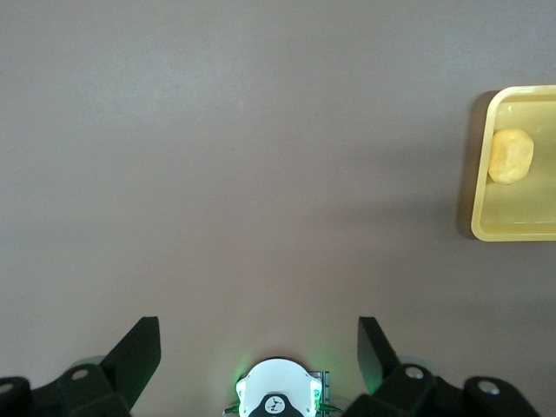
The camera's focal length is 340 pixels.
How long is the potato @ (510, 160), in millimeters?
I'd say 88 mm.
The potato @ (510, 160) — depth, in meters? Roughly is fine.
Roughly 0.53 m from the viewpoint.
